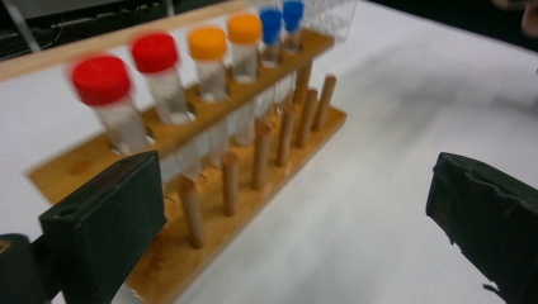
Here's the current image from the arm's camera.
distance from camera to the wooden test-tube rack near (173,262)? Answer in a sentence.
It's 0.170 meters away.

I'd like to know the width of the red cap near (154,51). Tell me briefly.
Something like 0.018 meters.

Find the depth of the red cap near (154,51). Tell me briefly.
Roughly 0.116 meters from the viewpoint.

